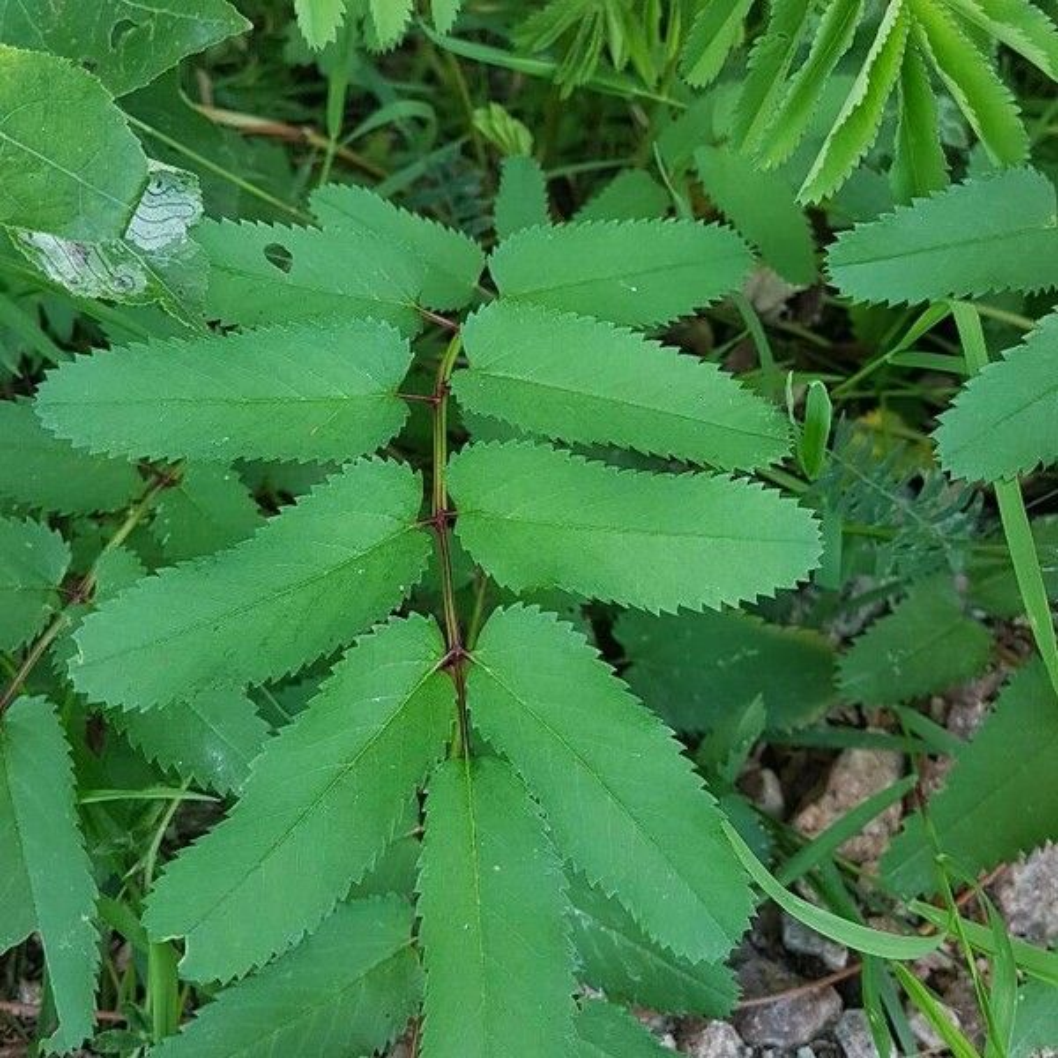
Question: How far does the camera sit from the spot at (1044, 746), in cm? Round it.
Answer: Estimated at 31 centimetres.

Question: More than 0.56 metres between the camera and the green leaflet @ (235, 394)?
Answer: no

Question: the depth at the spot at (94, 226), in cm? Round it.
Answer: 27 centimetres, roughly.

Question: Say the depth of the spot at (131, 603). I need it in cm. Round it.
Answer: The depth is 26 centimetres.

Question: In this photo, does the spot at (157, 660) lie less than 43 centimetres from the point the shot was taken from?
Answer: yes

